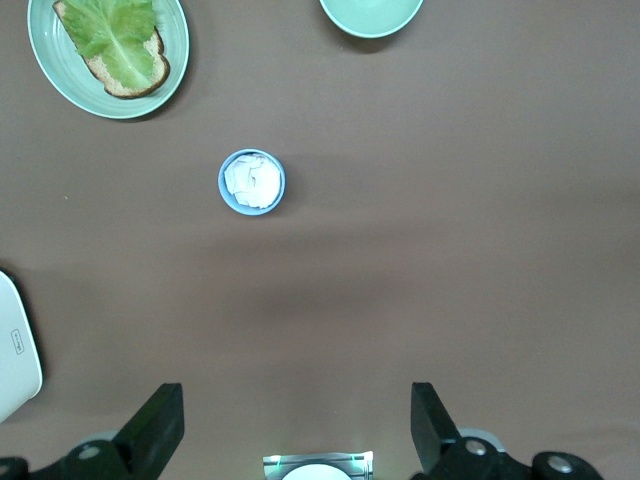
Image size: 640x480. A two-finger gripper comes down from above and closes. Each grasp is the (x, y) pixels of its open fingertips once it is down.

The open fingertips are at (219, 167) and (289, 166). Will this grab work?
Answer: Yes

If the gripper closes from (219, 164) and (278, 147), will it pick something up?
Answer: Yes

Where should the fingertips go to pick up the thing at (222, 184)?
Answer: [[229, 150], [248, 217]]

